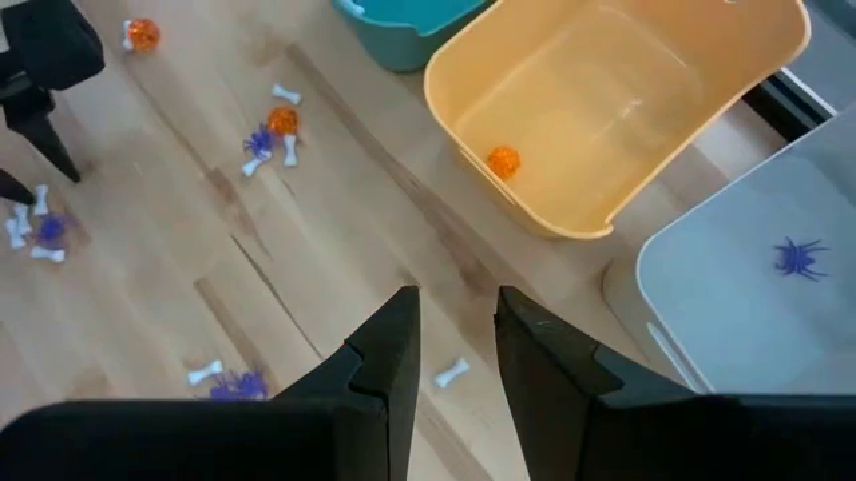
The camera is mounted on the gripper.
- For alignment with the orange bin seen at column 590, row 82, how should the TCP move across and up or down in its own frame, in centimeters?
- 11.4 cm right, 5.1 cm up.
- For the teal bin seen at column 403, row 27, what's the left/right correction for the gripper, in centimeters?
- 2.4 cm left.
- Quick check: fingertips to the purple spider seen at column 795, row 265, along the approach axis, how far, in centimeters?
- 17.1 cm.
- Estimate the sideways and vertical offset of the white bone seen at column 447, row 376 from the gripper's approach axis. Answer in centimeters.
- 0.5 cm right, 13.8 cm down.
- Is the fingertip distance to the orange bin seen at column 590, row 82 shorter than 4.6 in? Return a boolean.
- False
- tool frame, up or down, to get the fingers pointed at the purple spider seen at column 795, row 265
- Down.
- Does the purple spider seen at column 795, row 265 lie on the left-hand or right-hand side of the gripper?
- Right.
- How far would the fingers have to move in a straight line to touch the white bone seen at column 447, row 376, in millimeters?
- 203 mm.
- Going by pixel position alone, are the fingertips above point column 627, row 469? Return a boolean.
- True.
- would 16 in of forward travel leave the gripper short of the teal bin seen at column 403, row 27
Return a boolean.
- False
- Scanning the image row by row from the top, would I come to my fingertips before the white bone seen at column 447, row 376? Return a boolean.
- True.
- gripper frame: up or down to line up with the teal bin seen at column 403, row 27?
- Up.
